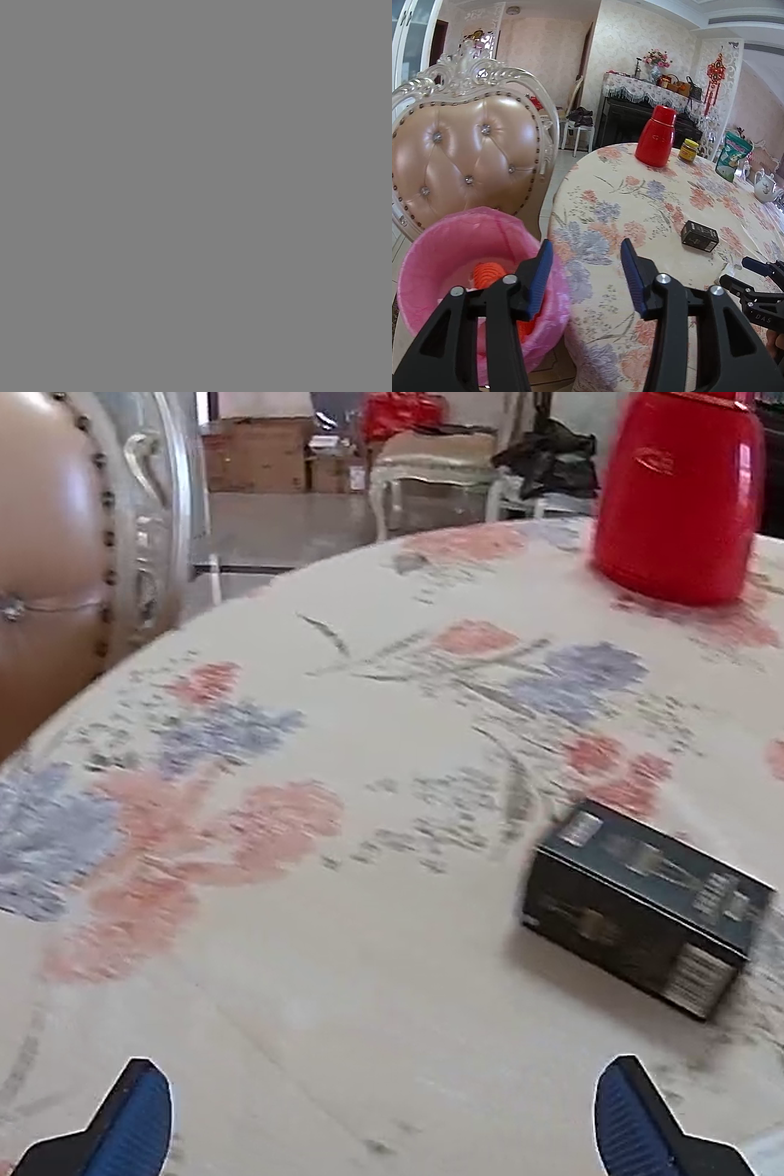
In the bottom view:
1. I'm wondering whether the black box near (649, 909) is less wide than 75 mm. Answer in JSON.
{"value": true}
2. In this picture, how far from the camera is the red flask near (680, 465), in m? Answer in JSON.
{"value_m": 0.465}
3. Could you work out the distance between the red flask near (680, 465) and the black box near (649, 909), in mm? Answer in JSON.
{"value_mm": 422}
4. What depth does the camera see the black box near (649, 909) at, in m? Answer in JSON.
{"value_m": 0.234}
